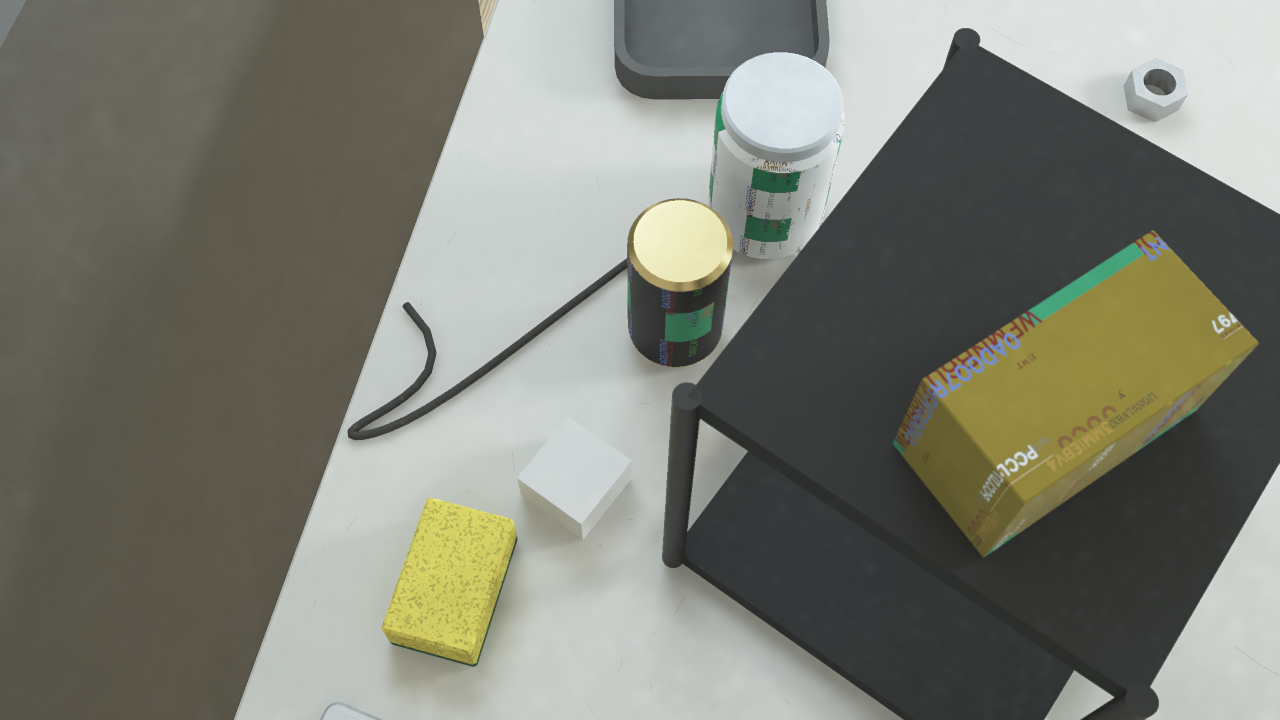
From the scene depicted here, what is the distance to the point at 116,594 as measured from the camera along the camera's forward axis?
119.6 centimetres

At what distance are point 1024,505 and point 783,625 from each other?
331mm

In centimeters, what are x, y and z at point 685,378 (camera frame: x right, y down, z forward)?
(3.1, 1.3, 97.3)

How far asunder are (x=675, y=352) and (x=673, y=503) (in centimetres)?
17.1

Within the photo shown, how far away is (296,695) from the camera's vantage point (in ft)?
2.894

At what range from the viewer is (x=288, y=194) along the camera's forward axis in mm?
1374

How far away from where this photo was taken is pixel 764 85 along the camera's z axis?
2.970 ft

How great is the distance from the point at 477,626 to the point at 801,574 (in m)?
0.206

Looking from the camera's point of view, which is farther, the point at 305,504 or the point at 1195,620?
the point at 305,504

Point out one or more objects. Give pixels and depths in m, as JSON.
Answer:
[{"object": "nut", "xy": [1159, 79], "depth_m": 1.068}, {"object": "jar", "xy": [775, 152], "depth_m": 0.887}]

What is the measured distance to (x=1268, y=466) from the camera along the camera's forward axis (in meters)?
0.664

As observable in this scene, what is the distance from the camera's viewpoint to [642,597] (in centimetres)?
90.9

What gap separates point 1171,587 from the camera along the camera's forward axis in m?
0.640

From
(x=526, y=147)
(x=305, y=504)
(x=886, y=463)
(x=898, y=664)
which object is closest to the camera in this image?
(x=886, y=463)

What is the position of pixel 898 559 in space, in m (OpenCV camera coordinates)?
(0.165, 0.127, 0.903)

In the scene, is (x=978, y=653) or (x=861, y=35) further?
(x=861, y=35)

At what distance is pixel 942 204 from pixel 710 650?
33.3 cm

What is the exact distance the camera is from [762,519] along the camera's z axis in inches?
35.97
